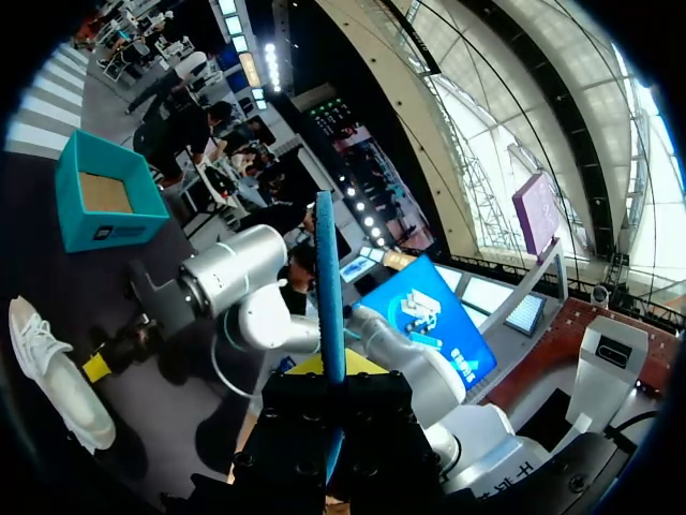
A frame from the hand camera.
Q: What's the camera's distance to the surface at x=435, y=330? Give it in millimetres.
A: Around 1401 millimetres.
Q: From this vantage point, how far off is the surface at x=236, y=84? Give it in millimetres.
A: Its depth is about 4315 millimetres.
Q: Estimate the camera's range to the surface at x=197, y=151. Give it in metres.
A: It's about 1.514 metres away.
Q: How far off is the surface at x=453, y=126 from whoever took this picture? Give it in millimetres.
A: That's 4128 millimetres.
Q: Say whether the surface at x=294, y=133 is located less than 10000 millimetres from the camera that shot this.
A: yes
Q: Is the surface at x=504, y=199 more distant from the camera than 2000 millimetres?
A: yes
